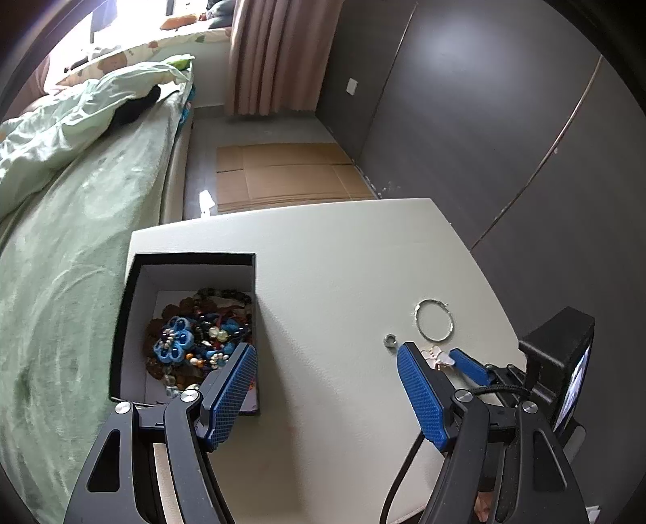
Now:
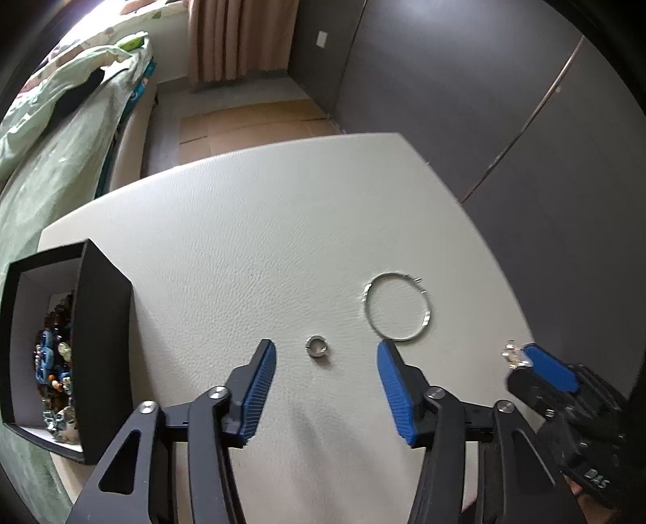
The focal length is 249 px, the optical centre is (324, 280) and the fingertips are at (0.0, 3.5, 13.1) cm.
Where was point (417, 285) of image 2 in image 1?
[445, 308]
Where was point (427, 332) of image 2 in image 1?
[452, 337]
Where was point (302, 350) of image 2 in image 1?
[381, 343]
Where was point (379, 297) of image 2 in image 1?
[424, 314]
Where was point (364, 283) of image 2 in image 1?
[415, 304]
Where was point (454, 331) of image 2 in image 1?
[468, 338]
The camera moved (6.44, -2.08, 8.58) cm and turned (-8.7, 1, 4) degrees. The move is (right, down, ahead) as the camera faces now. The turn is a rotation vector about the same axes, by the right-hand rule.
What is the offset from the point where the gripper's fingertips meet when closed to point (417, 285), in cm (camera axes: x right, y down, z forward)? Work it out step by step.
In image 1: (445, 308)
Lens distortion: too large to triangulate
Depth by eye ≈ 17.2 cm
Right of the camera ≈ 6.8 cm
Down from the camera ≈ 0.4 cm
Offset = (right, down, depth) - fingertips = (6.8, 0.4, 17.2) - (0.0, 3.5, 13.1) = (6.8, -3.1, 4.1) cm
Would the fingertips close on that exact spot? no
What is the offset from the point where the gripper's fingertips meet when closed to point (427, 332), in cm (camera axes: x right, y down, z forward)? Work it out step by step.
In image 1: (452, 337)
Lens distortion: too large to triangulate
Depth by eye ≈ 15.9 cm
Right of the camera ≈ 7.1 cm
Down from the camera ≈ 3.6 cm
Offset = (right, down, depth) - fingertips = (7.1, 3.6, 15.9) - (0.0, 3.5, 13.1) = (7.1, 0.1, 2.8) cm
Would the fingertips close on that exact spot? no
